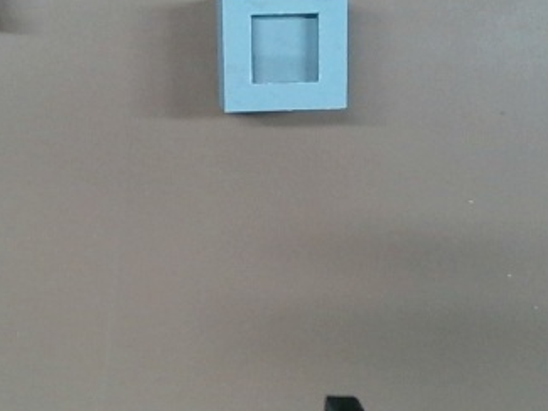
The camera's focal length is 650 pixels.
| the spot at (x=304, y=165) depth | 22.6 in |
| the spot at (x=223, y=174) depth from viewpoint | 22.2 in |
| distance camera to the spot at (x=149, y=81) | 21.2 in |
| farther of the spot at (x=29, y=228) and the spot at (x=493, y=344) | The spot at (x=493, y=344) |
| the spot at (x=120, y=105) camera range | 21.2 in |
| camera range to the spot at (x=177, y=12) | 20.8 in |
